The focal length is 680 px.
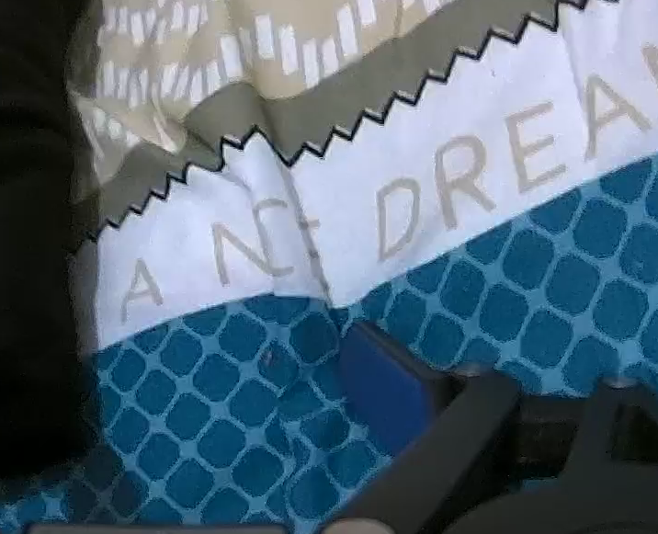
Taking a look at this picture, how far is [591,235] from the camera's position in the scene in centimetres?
12.9

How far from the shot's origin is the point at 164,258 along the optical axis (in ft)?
0.60

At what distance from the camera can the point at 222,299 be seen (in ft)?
0.56

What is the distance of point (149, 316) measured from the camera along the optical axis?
0.586ft

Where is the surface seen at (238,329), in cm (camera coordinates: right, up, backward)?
(-2.1, -1.5, -16.4)

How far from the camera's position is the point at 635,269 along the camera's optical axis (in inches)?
4.84

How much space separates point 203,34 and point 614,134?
13.5 centimetres

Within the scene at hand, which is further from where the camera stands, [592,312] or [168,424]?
[168,424]

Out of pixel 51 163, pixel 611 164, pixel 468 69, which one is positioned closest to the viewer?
pixel 611 164

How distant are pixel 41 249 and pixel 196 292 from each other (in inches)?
1.93

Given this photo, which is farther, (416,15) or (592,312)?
(416,15)

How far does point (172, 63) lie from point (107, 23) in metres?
0.07

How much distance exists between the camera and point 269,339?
0.523 ft

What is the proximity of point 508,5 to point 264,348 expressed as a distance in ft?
0.33

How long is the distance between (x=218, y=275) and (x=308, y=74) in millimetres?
61

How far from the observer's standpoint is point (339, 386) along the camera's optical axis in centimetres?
14.4

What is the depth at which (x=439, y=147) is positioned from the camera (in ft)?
0.51

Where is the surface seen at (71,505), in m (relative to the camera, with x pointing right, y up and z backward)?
(-0.062, -0.063, -0.160)

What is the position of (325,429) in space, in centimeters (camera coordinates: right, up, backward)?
(0.0, -3.5, -14.7)

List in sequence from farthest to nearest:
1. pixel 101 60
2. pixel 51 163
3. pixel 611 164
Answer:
1. pixel 101 60
2. pixel 51 163
3. pixel 611 164

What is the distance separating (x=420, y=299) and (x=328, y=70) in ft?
0.24

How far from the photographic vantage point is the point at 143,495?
0.517ft
